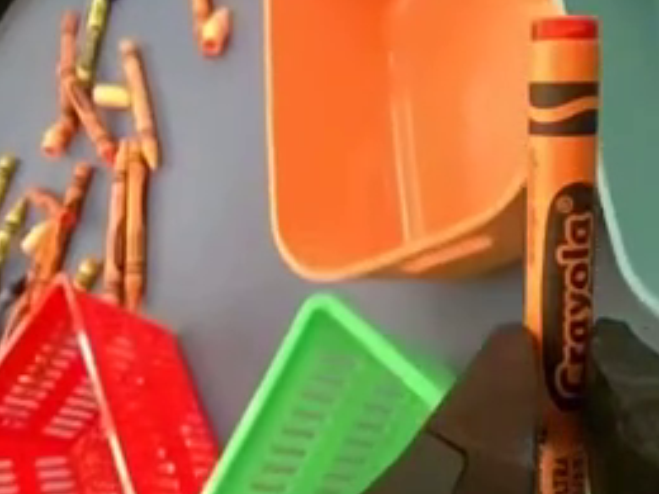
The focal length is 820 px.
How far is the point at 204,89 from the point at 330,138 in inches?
6.20

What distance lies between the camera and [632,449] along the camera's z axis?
0.073m

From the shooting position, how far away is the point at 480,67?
0.980 feet

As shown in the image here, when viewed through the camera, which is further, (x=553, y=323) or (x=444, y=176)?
(x=444, y=176)

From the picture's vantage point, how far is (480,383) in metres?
0.084

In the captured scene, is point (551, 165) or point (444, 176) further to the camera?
point (444, 176)

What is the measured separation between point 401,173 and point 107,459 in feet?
0.693

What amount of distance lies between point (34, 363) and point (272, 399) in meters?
0.154

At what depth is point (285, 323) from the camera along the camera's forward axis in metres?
0.351

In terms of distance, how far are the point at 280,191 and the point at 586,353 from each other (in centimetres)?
18.8

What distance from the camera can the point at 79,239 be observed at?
490 mm

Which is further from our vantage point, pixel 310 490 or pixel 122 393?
pixel 122 393

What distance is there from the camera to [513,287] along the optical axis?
26.9 centimetres

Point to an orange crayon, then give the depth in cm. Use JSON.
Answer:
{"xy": [561, 216], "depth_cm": 9.2}

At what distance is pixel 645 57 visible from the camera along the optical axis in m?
0.233

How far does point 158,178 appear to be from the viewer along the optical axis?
44.8 centimetres

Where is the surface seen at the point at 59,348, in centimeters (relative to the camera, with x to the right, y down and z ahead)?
(-11.6, 4.5, 39.0)

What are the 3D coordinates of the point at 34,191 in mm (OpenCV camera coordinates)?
(-176, -34, 540)

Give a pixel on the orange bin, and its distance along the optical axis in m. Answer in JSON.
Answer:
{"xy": [381, 36], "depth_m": 0.333}
